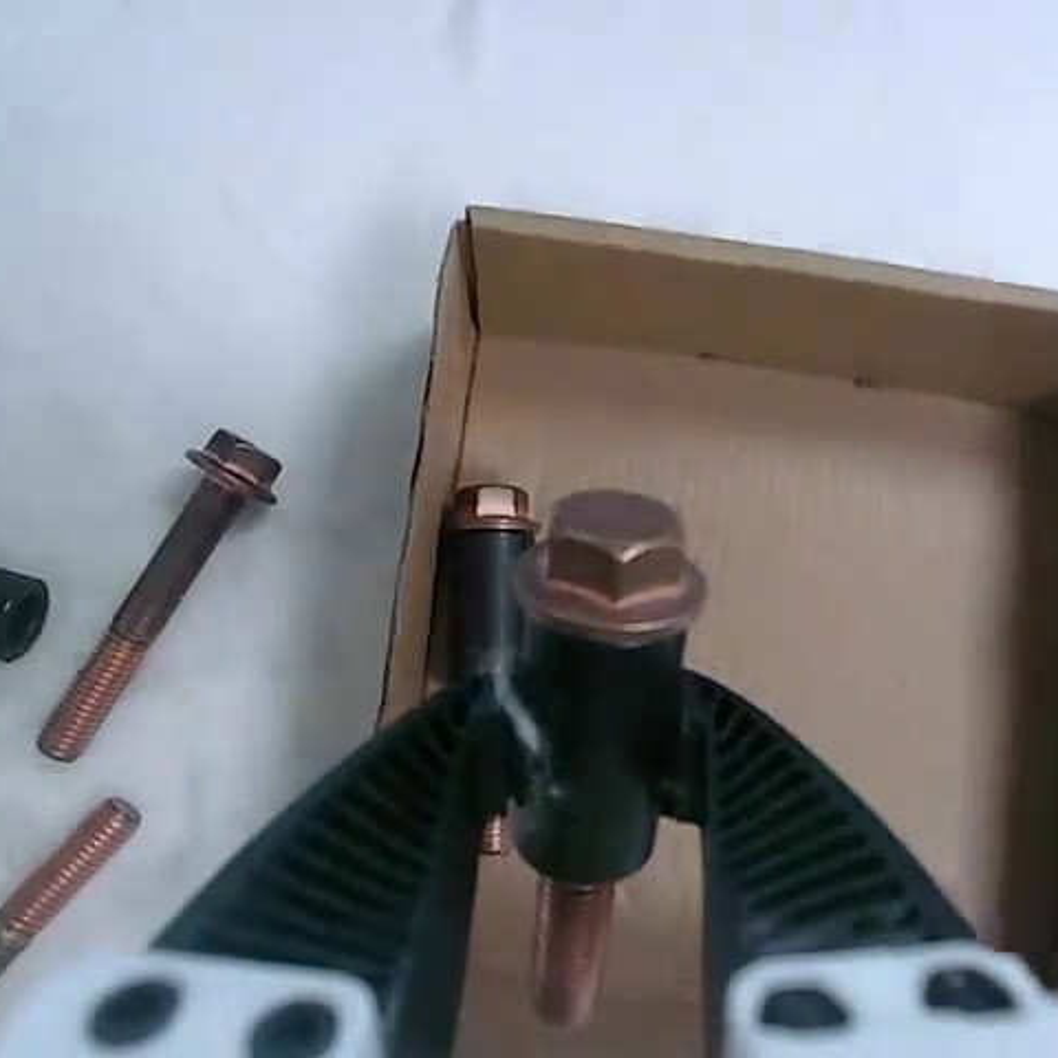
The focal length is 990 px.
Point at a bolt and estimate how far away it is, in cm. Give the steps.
Pixel: (241, 472)
Edges: (46, 720), (254, 446)
Size in pixels = √((254 - 46)² + (720 - 446)²) = 344 px
True size ≈ 7.3 cm
Distance = focal length × true size / size in pixels = 990 × 7.3 / 344 = 21.0 cm
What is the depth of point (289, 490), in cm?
23.0
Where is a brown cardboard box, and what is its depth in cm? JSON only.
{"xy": [962, 494], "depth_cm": 25.1}
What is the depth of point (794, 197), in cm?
26.2
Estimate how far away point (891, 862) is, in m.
0.093
